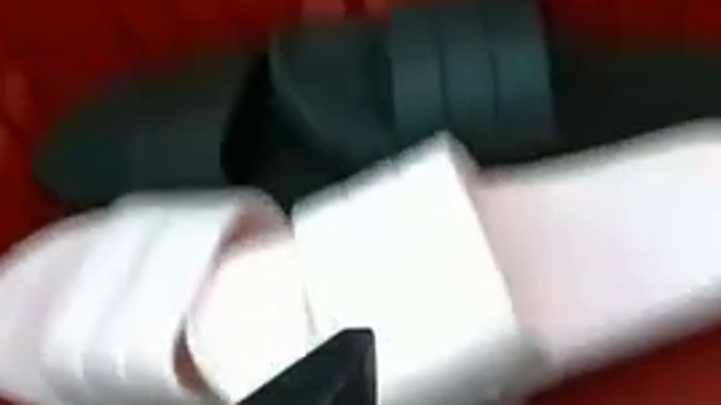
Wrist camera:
1. Say whether the spot at pixel x=52, y=384 is located less than 700 mm from the camera that shot this.
yes
2. How far is the spot at pixel x=609, y=194 away from the spot at pixel x=615, y=274? (in millimetres) Answer in a sentence.
Going straight from the spot at pixel x=609, y=194 to the spot at pixel x=615, y=274 covers 36 mm.
3. Do you think the spot at pixel x=609, y=194 or the spot at pixel x=22, y=20 is closer to the camera? Answer in a sentence.
Of the two, the spot at pixel x=609, y=194 and the spot at pixel x=22, y=20, the one nearest the camera is the spot at pixel x=609, y=194.
4. Judge whether the spot at pixel x=615, y=274 lies more than 500 mm away from the camera.
no
